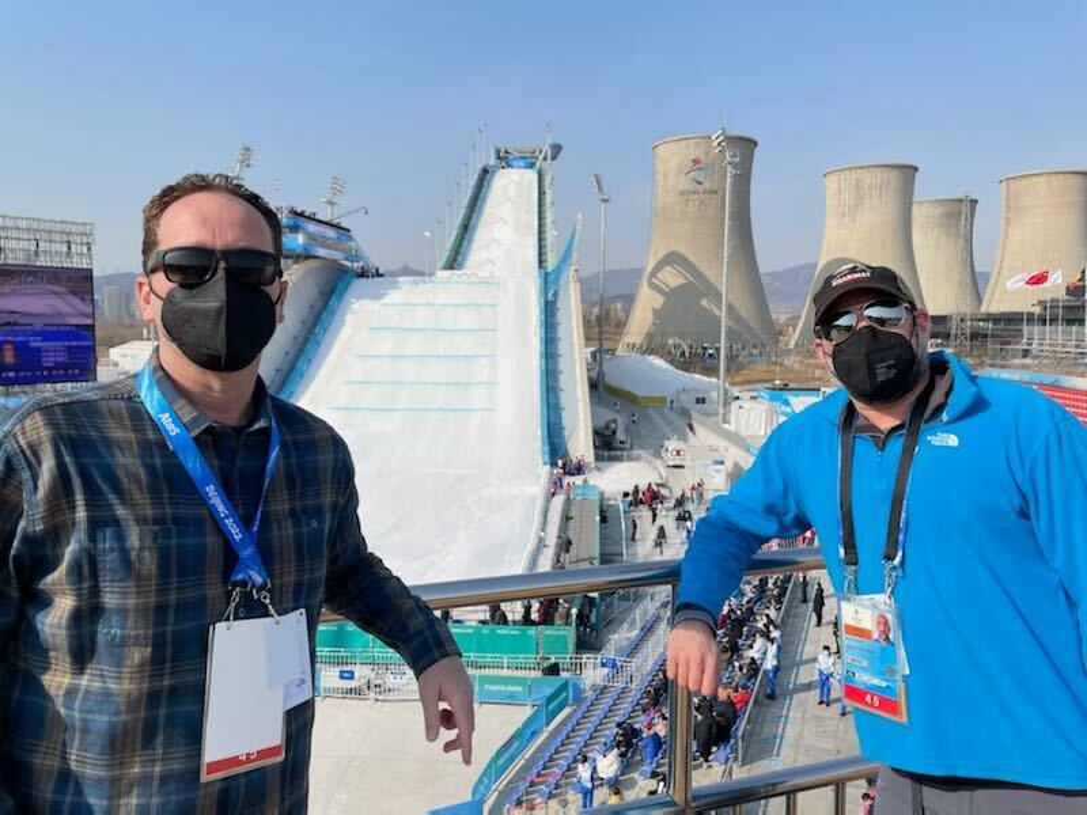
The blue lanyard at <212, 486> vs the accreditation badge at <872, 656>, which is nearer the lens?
blue lanyard
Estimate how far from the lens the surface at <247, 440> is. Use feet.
4.4
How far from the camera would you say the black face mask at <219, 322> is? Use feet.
4.2
